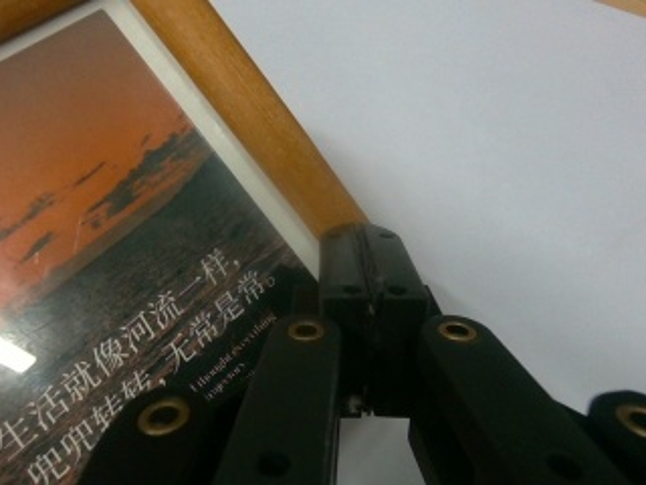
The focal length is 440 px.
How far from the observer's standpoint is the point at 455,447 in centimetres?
6.1

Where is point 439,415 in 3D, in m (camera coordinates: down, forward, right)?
(0.026, 0.066, 0.017)

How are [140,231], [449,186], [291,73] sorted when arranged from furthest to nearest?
[291,73] > [449,186] > [140,231]

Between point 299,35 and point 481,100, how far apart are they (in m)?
0.088

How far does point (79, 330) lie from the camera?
0.248ft

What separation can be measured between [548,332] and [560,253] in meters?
0.029

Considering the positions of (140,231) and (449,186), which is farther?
(449,186)

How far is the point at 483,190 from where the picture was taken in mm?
157

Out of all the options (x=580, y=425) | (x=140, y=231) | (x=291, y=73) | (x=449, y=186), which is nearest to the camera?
(x=580, y=425)

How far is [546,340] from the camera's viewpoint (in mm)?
129

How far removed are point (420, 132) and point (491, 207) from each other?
41 millimetres

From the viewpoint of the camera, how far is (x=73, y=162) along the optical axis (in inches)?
3.12

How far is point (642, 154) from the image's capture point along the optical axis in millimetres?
165

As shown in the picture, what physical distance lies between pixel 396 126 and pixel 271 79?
0.058m

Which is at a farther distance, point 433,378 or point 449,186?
point 449,186

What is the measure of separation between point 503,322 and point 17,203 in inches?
4.93

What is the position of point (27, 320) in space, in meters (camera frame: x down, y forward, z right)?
(0.013, 0.073, -0.051)

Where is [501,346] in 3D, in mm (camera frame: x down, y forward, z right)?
(16, 68, 27)

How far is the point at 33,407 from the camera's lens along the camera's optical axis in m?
0.072

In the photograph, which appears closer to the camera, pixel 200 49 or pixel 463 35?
pixel 200 49

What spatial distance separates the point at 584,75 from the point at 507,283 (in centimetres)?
11.2

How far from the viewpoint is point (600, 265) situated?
5.56 inches

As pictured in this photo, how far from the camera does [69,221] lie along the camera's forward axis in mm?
77
